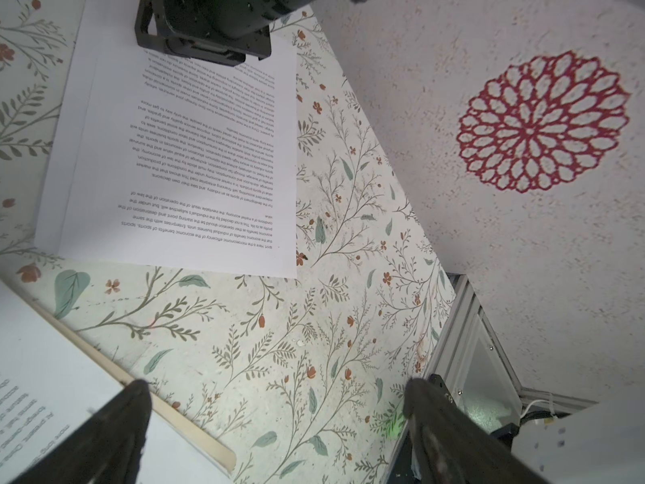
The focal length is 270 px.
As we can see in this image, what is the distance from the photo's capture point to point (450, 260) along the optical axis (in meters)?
0.594

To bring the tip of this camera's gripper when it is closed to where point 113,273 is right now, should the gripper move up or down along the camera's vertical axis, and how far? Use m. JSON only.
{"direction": "up", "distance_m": 0.028}

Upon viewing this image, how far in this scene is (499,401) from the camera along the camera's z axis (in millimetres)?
586

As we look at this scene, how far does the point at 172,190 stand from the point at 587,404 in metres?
0.799

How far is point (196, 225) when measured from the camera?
0.238 m

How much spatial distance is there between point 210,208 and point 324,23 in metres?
0.416

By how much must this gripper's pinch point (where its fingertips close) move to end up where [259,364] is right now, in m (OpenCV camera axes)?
(-0.047, 0.061, 0.162)

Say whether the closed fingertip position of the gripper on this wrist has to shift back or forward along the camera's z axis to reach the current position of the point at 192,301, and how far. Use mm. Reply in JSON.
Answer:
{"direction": "forward", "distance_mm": 130}

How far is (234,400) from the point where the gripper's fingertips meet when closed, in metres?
0.175

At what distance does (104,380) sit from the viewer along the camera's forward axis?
0.558ft

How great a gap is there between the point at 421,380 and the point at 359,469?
0.978 feet

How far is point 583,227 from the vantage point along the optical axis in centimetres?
45.6

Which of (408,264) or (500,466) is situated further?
(408,264)

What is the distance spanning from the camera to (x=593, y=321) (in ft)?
1.710

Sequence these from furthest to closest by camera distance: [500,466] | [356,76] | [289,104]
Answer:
1. [356,76]
2. [289,104]
3. [500,466]

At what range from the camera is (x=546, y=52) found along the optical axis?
14.83 inches

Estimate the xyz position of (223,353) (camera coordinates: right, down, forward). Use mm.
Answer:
(-91, 95, 234)

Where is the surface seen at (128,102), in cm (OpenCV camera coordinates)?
(-17.2, -11.6, 21.6)

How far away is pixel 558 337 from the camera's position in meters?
0.569

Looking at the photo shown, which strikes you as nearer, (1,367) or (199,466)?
(1,367)

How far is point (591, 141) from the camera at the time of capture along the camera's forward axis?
1.316 feet

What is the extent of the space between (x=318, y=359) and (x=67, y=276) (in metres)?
0.244

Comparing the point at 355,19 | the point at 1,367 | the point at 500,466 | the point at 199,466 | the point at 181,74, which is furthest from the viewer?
the point at 355,19

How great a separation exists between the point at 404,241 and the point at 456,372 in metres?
0.225

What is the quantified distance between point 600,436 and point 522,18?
0.411 meters

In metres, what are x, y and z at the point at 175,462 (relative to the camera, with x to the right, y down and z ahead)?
(-0.112, 0.158, 0.192)

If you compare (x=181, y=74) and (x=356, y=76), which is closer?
(x=181, y=74)
